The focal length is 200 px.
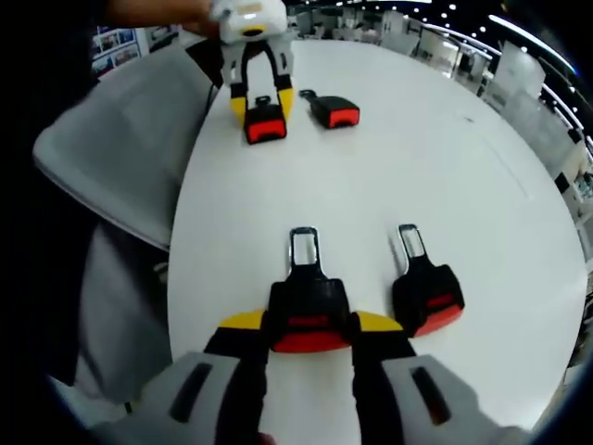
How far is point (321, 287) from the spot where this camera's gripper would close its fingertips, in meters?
0.024

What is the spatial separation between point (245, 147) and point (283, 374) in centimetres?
24.2

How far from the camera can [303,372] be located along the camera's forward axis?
0.108m

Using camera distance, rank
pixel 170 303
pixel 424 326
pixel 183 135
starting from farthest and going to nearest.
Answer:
pixel 183 135 > pixel 170 303 > pixel 424 326

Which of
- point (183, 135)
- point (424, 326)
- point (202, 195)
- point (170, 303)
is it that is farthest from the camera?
point (183, 135)

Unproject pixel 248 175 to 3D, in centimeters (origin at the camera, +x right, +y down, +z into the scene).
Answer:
(-5.8, -5.5, 20.0)

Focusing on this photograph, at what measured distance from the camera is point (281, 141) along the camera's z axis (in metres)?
0.229

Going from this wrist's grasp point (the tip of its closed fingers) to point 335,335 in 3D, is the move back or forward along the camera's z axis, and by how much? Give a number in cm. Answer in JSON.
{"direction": "back", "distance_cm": 2.2}

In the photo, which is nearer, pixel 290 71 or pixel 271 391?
pixel 271 391

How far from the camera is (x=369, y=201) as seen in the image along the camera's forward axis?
0.586 ft

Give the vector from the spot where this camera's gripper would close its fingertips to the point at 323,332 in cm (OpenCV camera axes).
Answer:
(0.8, 0.0, -2.2)

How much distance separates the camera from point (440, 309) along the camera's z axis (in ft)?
0.321

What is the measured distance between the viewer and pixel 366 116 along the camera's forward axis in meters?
0.266

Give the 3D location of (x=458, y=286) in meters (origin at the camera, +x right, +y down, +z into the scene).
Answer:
(0.113, 0.043, 0.105)

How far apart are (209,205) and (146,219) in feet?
0.240

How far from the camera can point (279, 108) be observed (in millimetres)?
230

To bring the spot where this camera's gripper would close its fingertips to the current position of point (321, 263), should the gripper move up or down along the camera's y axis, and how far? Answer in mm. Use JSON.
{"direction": "up", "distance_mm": 34}

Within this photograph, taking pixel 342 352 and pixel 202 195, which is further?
pixel 202 195

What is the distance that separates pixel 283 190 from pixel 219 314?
12.6 centimetres

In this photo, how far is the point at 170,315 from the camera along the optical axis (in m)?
0.126

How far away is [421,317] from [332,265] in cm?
7.8

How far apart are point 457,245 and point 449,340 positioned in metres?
0.094

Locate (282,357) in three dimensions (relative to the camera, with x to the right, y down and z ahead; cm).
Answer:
(-1.4, 9.0, 11.4)

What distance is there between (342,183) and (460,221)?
0.143 metres

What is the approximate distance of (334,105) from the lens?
22.4cm

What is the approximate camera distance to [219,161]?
0.215 m

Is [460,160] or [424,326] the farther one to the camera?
[460,160]
